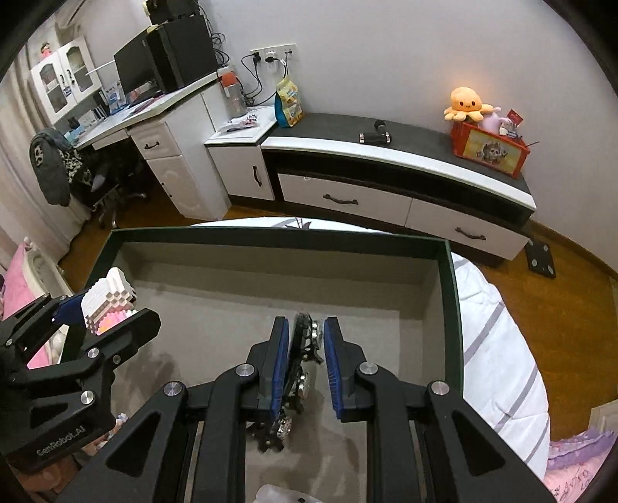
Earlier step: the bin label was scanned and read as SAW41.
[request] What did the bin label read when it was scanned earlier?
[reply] It read SAW41.
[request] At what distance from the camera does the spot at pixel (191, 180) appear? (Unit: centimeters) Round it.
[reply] approx. 100 cm
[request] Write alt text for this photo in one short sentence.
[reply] A black gripper reaches over an open grey-lined box in a bedroom with white furniture and a wooden floor.
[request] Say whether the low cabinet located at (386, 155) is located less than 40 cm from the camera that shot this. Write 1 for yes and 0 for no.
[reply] 0
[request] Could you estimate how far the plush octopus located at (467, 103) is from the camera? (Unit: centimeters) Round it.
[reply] approx. 57 cm
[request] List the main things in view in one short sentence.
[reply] A black gripper, an open box with a dark green rim, a long low cabinet, a desk with a monitor, a chair with a jacket, an orange octopus toy and white bedding are in view.
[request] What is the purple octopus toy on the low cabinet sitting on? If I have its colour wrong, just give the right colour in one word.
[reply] Orange
